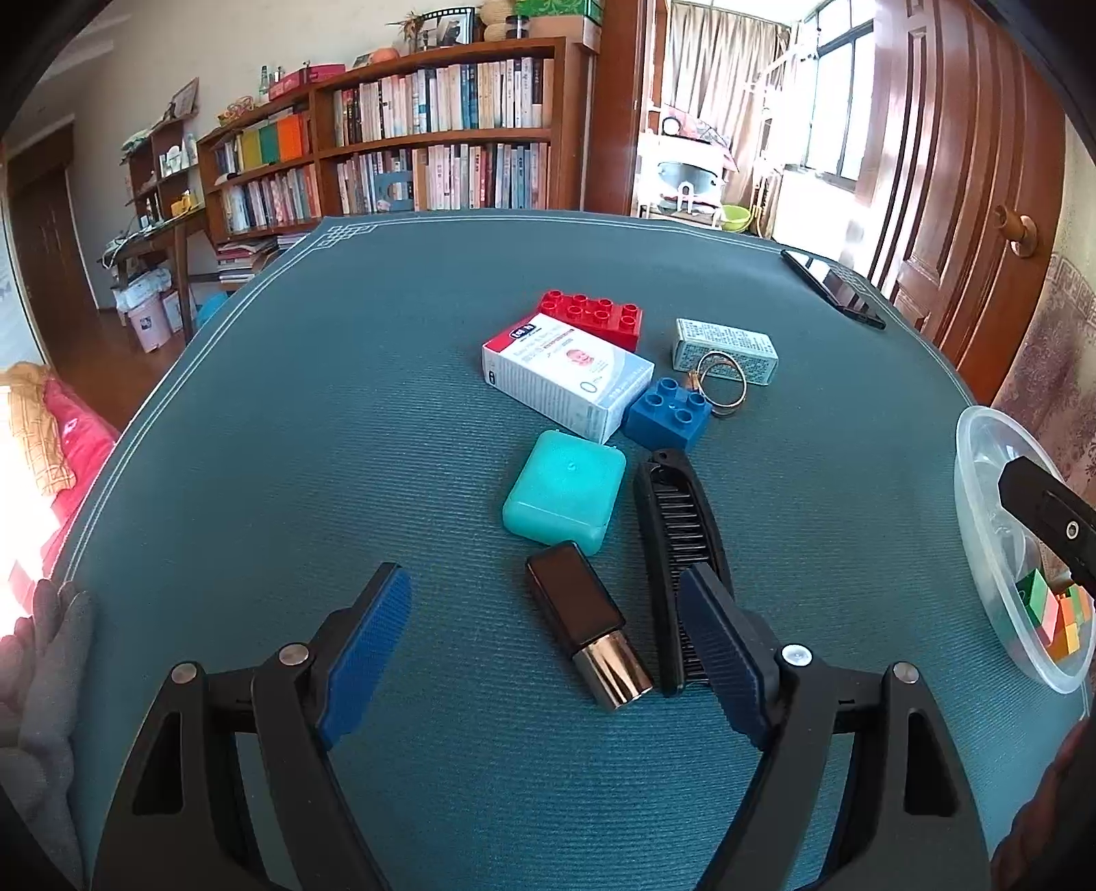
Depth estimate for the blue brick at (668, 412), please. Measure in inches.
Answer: Close to 7.4 inches.
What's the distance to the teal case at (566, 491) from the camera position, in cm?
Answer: Roughly 15.9 centimetres.
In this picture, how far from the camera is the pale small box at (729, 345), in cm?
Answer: The camera is 22.1 centimetres from the pale small box at (729, 345).
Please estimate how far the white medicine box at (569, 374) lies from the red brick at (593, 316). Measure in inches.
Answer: About 2.5 inches.
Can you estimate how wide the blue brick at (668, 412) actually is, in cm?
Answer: Somewhere near 3.3 centimetres.
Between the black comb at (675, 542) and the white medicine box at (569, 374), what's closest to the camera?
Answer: Going with the black comb.
